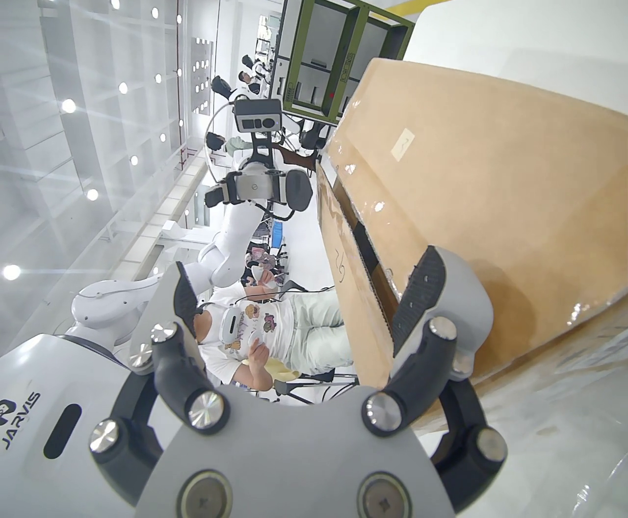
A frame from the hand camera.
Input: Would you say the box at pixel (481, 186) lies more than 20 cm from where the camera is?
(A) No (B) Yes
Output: (A) No
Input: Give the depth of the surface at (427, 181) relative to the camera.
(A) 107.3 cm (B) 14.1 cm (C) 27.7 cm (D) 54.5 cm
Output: (B) 14.1 cm
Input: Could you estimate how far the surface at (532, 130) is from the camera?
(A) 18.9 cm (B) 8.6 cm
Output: (B) 8.6 cm
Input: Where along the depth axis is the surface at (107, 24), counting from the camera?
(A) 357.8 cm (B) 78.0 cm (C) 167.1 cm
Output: (A) 357.8 cm
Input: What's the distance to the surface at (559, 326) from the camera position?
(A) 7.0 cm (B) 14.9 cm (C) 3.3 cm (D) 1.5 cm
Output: (A) 7.0 cm
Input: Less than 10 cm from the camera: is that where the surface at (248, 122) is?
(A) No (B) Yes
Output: (A) No
